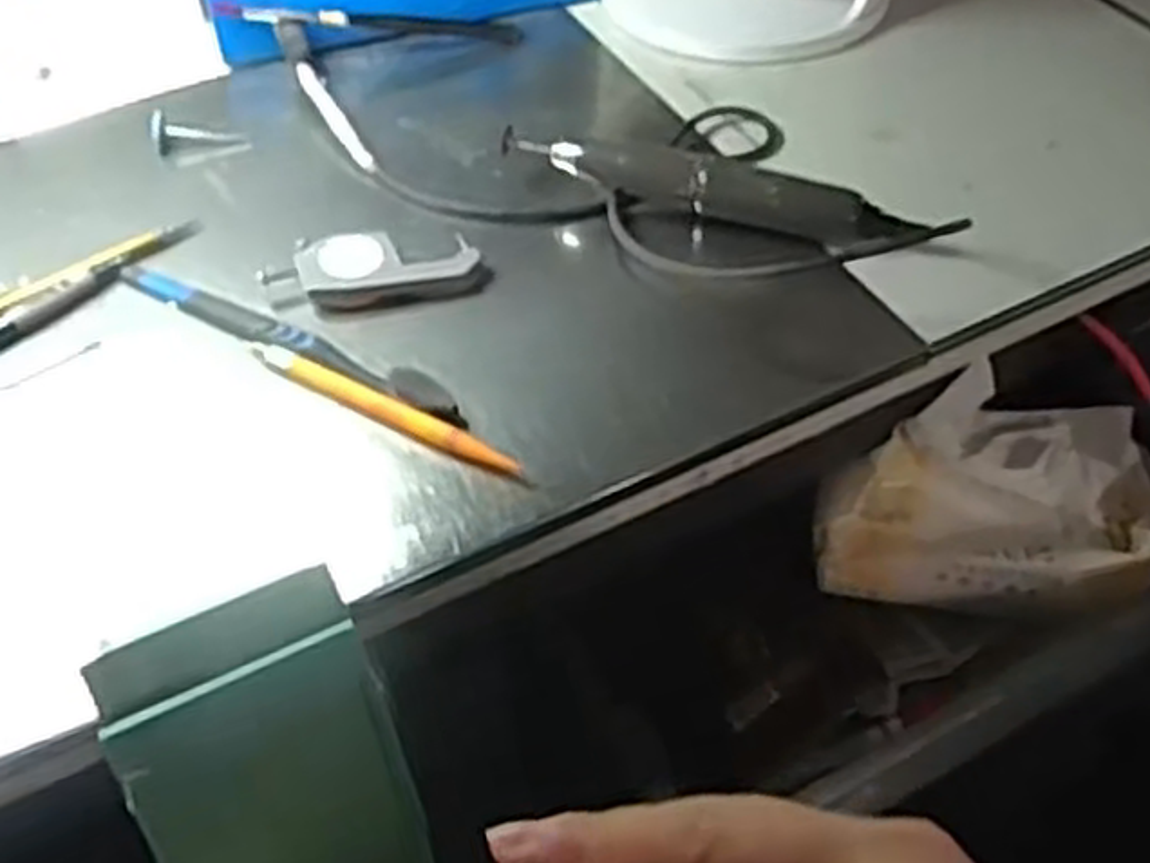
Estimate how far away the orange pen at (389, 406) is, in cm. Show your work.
Edge pixels: (252, 347), (524, 477)
Physical span parallel to the image plane ~ 12.4 cm
Span in the image = sqrt((524 - 252)**2 + (477 - 347)**2) = 301 px
Focal length ~ 1260 px
Depth = focal length * physical span / span in the image = 1260 * 12.4 / 301 = 51.9 cm
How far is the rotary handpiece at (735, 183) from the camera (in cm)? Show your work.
Edge pixels: (504, 137), (968, 228)
Physical span parallel to the image plane ~ 22.7 cm
Span in the image = sqrt((968 - 504)**2 + (228 - 137)**2) = 473 px
Depth = focal length * physical span / span in the image = 1260 * 22.7 / 473 = 60.5 cm
